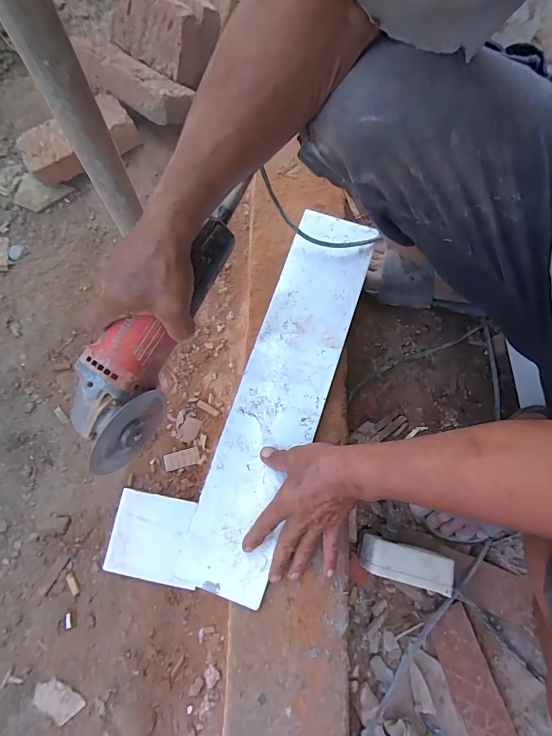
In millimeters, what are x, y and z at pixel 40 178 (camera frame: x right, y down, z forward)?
(-402, -323, 626)

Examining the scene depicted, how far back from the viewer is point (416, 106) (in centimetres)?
25.3

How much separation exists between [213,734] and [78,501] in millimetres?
345

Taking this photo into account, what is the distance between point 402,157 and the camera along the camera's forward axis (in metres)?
0.272

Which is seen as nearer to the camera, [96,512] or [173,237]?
[173,237]

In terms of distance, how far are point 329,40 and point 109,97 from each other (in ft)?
1.883

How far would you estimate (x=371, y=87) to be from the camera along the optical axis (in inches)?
9.88

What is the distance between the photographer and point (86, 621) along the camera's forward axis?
0.497m

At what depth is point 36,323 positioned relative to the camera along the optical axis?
58.3 centimetres

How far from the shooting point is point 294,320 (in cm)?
48.0

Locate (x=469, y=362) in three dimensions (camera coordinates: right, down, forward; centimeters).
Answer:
(31.0, -0.9, 58.7)

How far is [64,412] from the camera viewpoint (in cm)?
56.6

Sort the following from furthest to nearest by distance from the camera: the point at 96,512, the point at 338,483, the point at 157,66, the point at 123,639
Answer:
the point at 157,66 > the point at 96,512 > the point at 123,639 > the point at 338,483

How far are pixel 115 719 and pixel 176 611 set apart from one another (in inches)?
5.26

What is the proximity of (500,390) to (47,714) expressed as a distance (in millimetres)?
768

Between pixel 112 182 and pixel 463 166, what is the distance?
0.365 meters

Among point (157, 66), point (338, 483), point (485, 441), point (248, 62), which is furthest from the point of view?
point (157, 66)

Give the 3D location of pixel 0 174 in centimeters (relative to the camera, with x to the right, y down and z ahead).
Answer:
(-50.8, -35.7, 67.7)

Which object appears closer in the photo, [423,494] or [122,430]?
[423,494]

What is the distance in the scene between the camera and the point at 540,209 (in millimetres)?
292

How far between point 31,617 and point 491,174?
73.9 cm

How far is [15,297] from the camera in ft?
2.020

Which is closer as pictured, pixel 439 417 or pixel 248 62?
pixel 248 62
